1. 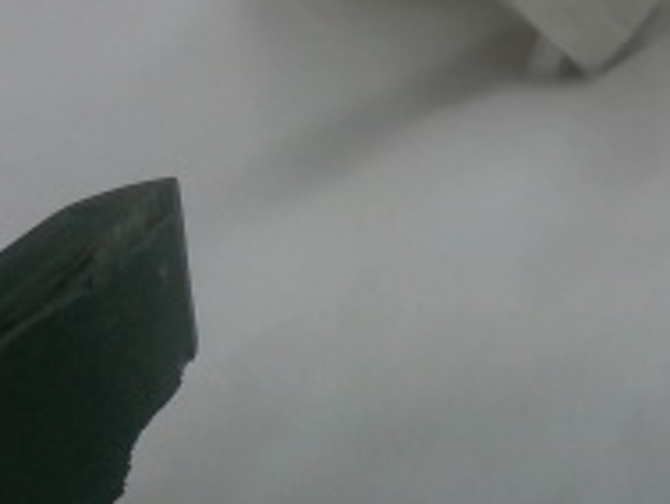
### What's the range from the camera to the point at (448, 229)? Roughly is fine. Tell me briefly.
Looks like 19 cm.

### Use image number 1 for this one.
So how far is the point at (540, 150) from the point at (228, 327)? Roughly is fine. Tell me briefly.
approx 9 cm

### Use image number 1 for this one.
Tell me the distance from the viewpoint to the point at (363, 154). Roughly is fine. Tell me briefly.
Somewhere near 21 cm.

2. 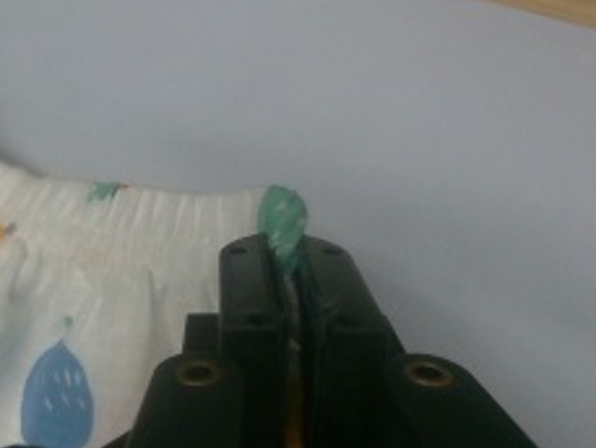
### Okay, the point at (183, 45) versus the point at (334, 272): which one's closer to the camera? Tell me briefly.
The point at (334, 272), by the look of it.

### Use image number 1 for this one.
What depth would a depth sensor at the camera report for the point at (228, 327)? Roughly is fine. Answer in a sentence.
It's about 18 cm away.

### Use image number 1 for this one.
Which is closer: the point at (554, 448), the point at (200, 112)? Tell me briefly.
Should be the point at (554, 448).

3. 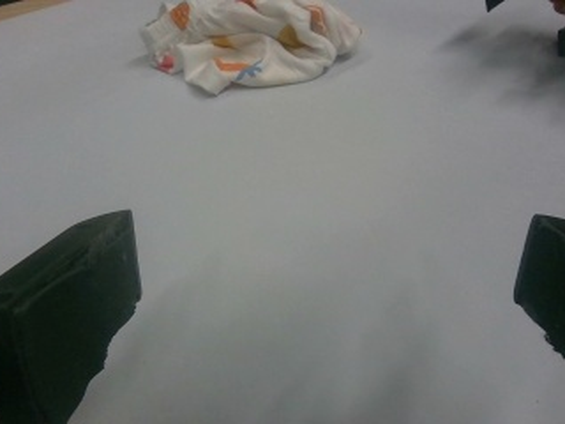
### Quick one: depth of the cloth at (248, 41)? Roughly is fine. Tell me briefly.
Roughly 29 cm.

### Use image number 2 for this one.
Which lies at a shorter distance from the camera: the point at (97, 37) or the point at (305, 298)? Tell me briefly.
the point at (305, 298)

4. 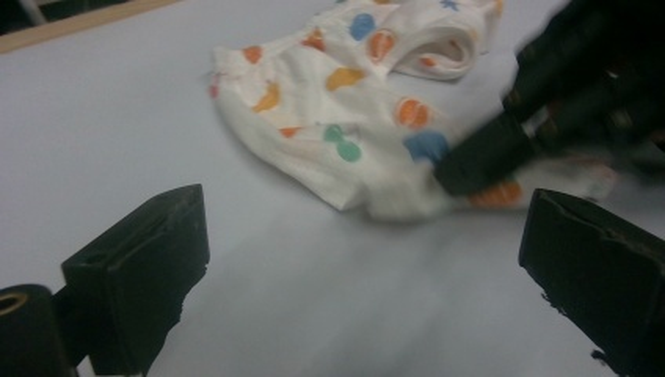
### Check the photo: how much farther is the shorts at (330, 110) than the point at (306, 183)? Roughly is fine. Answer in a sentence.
It's 5 cm farther away.

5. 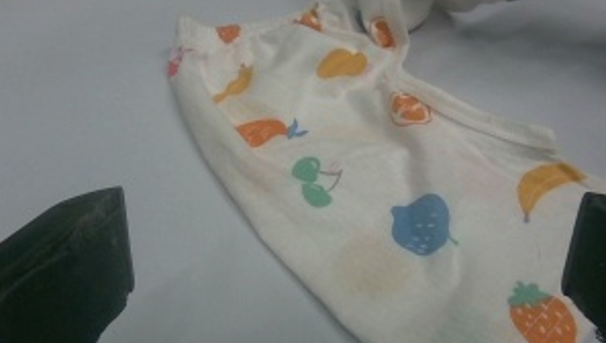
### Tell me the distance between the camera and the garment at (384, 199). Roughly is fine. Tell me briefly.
Maybe 20 cm.

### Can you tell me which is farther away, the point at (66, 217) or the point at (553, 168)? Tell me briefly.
The point at (553, 168).

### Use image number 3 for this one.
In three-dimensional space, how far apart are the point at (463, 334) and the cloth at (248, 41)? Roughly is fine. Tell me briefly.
approx 25 cm

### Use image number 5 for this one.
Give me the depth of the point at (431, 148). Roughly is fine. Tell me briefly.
Depth: 23 cm.

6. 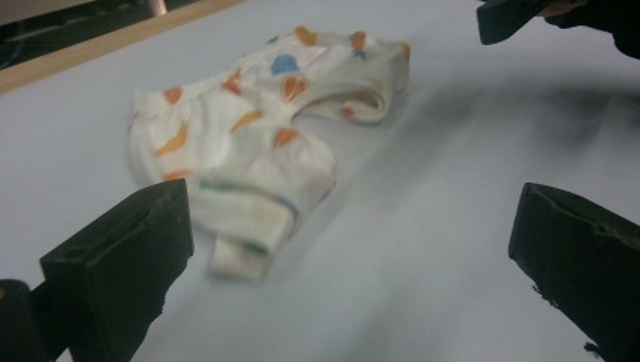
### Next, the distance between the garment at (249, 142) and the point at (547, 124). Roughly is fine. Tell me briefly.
About 27 cm apart.

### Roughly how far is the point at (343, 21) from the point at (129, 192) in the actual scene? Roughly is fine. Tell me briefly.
About 34 cm.

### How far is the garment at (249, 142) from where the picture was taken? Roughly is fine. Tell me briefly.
Somewhere near 26 cm.

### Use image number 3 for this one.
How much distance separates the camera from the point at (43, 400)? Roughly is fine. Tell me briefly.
About 6 cm from the camera.

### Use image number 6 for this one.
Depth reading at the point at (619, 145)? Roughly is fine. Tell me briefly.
28 cm.

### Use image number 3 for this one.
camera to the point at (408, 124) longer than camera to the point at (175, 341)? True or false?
True.

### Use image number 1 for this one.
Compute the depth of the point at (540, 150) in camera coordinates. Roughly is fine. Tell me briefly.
Around 21 cm.

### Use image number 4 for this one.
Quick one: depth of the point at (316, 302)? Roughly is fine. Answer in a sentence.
The point at (316, 302) sits about 15 cm away.

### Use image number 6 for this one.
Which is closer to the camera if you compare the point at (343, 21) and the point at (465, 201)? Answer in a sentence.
I'd say the point at (465, 201).

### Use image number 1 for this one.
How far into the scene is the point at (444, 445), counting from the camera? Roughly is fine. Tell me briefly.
Around 16 cm.

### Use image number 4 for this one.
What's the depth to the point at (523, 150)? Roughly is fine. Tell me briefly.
14 cm, roughly.

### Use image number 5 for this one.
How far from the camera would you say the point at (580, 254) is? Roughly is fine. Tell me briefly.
Somewhere near 8 cm.

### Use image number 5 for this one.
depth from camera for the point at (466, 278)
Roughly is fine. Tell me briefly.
Looks like 17 cm.

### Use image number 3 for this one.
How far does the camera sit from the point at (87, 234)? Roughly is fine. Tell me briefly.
Approximately 7 cm.

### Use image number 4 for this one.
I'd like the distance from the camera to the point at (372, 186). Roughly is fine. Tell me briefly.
Depth: 18 cm.

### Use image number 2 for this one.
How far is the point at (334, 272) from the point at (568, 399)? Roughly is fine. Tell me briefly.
Straight line: 8 cm.

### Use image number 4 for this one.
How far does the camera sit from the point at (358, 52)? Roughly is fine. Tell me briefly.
27 cm.

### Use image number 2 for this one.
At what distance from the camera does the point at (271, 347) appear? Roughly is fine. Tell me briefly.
Maybe 8 cm.

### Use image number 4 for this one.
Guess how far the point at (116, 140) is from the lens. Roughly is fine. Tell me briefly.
Looks like 22 cm.

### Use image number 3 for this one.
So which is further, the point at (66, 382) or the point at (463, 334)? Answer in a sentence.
The point at (463, 334) lies farther out.

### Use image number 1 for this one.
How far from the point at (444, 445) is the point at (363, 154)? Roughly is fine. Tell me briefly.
Around 9 cm, point to point.

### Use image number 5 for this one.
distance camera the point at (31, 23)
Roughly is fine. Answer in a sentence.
It's 31 cm away.

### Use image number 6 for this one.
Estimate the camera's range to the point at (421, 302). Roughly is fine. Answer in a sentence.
I'd estimate 18 cm.

